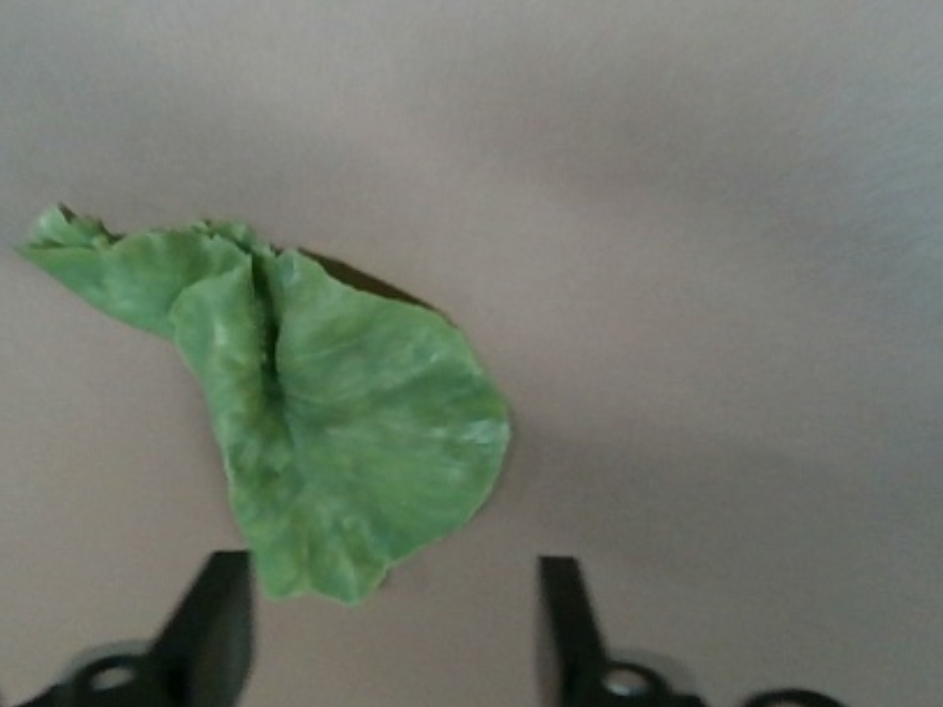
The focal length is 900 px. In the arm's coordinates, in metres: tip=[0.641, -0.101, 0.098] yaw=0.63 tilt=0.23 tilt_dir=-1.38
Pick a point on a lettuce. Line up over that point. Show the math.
Lettuce: at (324, 417)
Spot straight below the gripper: (445, 406)
Gap right in the image ≈ -0.035 m
Gap up in the image ≈ -0.003 m
Image right, in the arm's axes = (cos(yaw), sin(yaw)) = (cos(0.63), sin(0.63)) = (0.808, 0.589)
Image up, in the arm's axes = (-sin(yaw), cos(yaw)) = (-0.589, 0.808)
Move = gap right × image right + gap up × image up = -0.035 × (0.808, 0.589) + (-0.003) × (-0.589, 0.808) = (-0.027, -0.023) m
Target = tip + move = (0.641, -0.101) + (-0.027, -0.023) = (0.614, -0.124) m
Length of the move = √((-0.027)² + (-0.023)²) = 0.035 m
Lined up before moving (within 0.02 m)? 0.035 ≥ 0.02, so no
